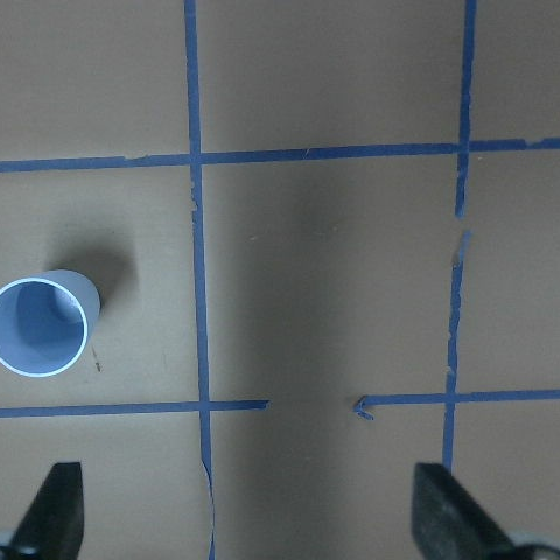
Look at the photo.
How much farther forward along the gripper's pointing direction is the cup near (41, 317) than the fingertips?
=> Roughly 0.35m ahead of the tips.
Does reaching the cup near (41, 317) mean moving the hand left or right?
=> Left for the cup near (41, 317).
